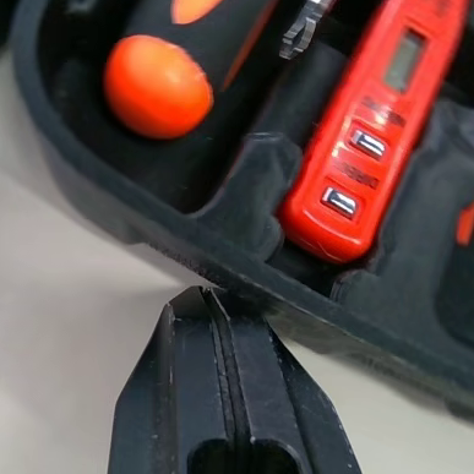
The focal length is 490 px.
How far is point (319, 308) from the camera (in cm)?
7.3
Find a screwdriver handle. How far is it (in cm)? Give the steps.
Pixel: (159, 85)
Edge pixels: (131, 15), (235, 73)
Size in pixels = √((235 - 131)² + (73 - 15)²) = 119 px
True size ≈ 2.4 cm
Distance = focal length · true size / size in pixels = 490 · 2.4 / 119 = 9.9 cm
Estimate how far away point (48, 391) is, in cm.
9.6
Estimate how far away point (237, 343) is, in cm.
7.3
